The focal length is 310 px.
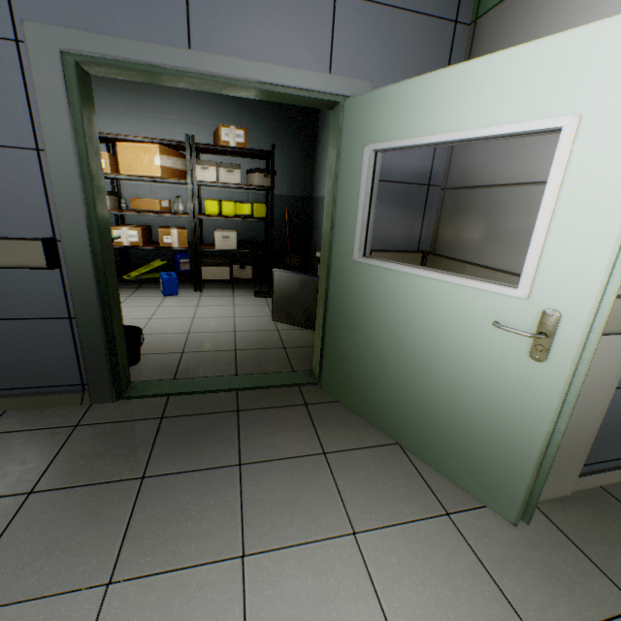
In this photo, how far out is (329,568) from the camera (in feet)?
4.22

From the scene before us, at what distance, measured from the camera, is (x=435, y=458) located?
1771 mm

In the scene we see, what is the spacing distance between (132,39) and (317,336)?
7.05 ft

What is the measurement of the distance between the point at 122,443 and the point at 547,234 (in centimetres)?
242

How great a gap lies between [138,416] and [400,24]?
9.94 feet

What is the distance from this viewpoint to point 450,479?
1.71 m

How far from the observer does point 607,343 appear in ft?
4.56

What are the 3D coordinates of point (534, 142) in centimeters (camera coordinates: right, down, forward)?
(116, -87, 161)

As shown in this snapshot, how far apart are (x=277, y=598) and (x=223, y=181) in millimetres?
4987

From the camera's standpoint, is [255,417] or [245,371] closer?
[255,417]

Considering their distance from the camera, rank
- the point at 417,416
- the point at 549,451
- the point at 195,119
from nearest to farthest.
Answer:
1. the point at 549,451
2. the point at 417,416
3. the point at 195,119

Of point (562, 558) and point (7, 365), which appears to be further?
point (7, 365)

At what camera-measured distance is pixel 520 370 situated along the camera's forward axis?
1.36 meters

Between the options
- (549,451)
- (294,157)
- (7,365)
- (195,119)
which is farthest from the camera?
(294,157)

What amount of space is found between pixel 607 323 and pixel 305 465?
1612 millimetres

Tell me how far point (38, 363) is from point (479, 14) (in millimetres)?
3603

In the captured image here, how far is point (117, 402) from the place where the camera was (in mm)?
2232

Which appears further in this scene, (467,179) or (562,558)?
(467,179)

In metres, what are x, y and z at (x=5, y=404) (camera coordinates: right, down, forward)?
(-2.02, 0.62, 2.06)

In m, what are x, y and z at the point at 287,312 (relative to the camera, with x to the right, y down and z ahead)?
(-0.26, 0.03, 3.60)

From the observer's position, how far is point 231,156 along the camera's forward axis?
5.18 metres

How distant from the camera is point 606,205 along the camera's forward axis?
3.53 feet

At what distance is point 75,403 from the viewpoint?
2166 mm
